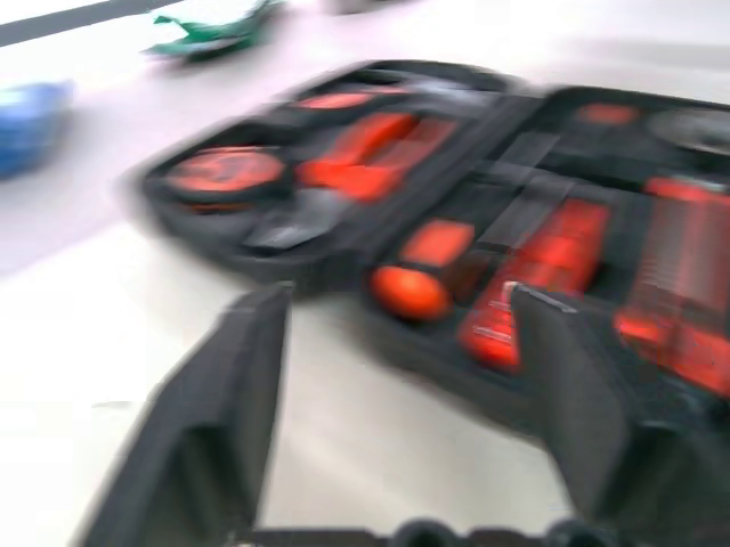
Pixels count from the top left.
Tell me how far into the scene point (259, 197) sits, measured from the camera. Use meters. 0.225 m
what depth is point (441, 267) at
Use meters. 0.174 m
Which is farther from the spot the photo was taken from, point (308, 136) or point (272, 223)? Point (308, 136)
Tell me which of point (276, 370) and point (461, 401) is more distant from the lens. Point (461, 401)
what depth is point (675, 264) at
Use meters. 0.162 m
How far is point (441, 267) to point (276, 370), in meters? 0.101 m
